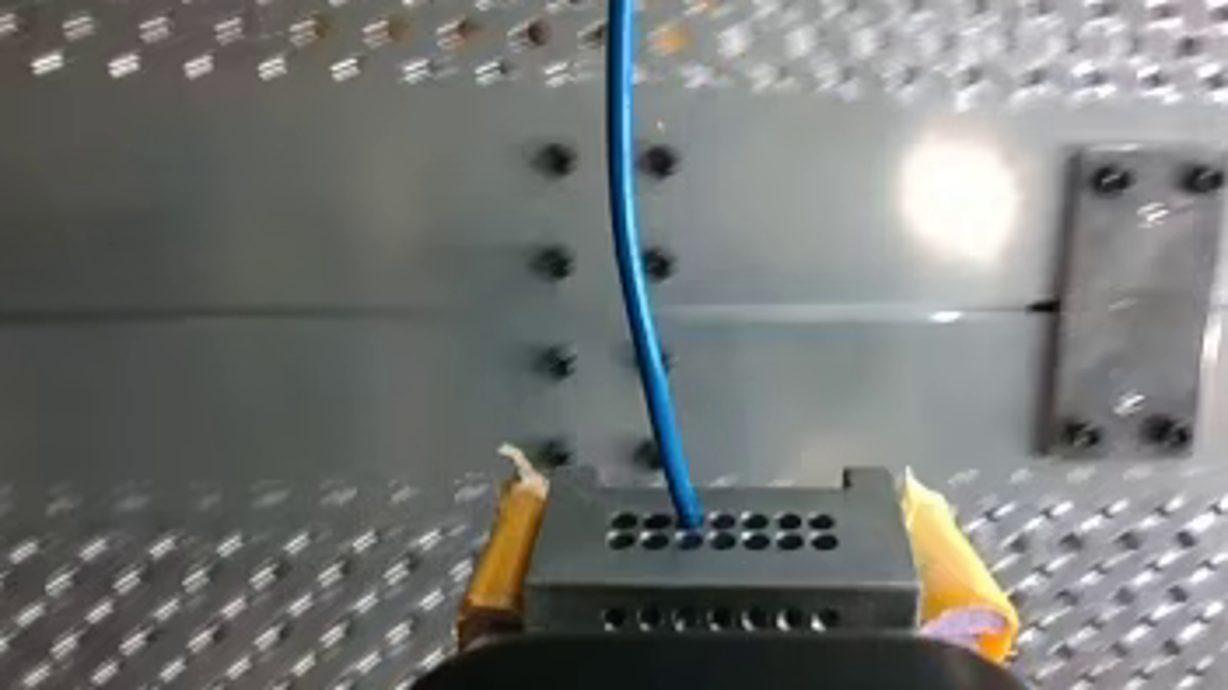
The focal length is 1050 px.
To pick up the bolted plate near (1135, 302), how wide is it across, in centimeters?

approximately 5.1 centimeters

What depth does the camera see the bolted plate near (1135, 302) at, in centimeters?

approximately 33.7 centimeters

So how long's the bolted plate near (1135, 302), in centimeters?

approximately 9.8 centimeters

